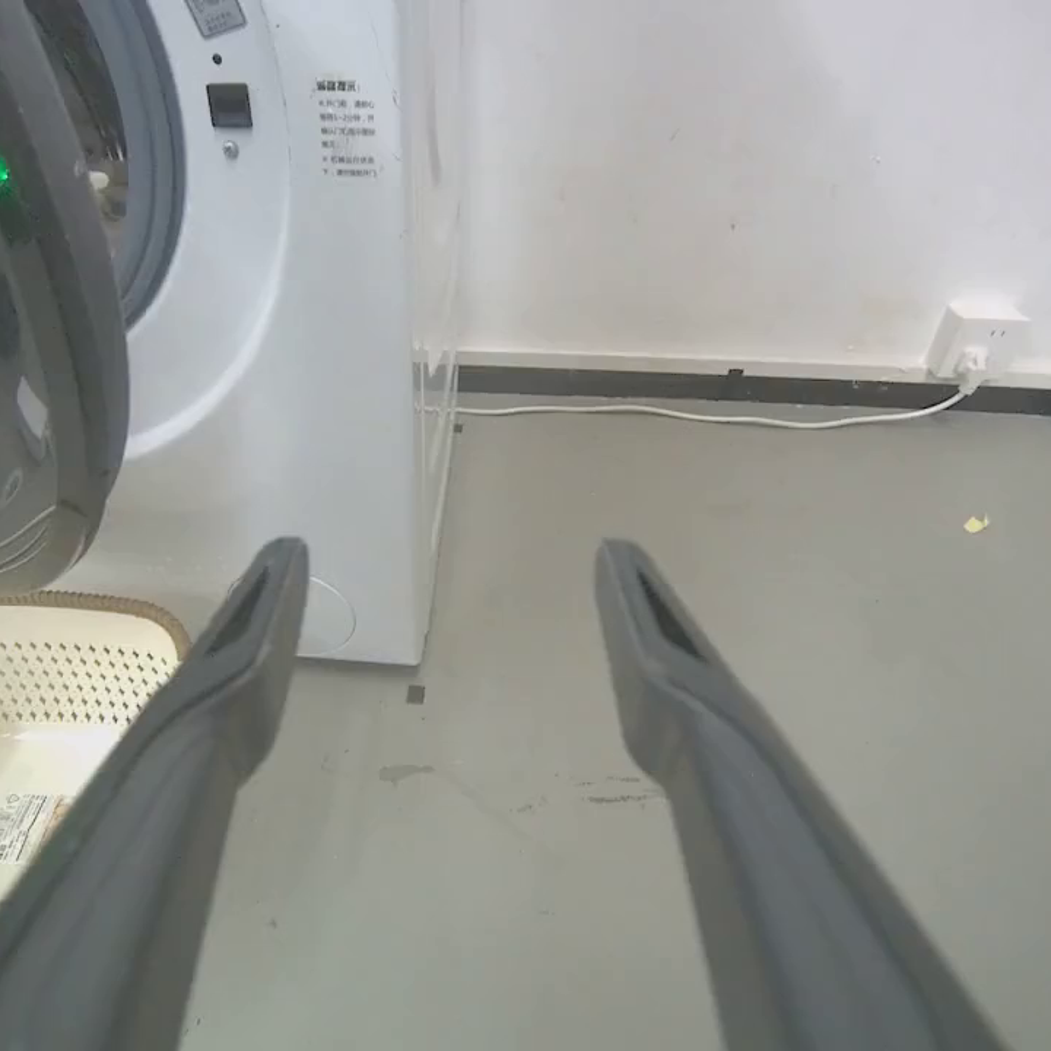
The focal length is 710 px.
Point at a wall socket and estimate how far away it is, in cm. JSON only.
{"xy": [980, 323], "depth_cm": 91.7}
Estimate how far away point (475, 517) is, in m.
0.869
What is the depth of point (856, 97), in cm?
79.6
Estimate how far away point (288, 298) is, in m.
0.436
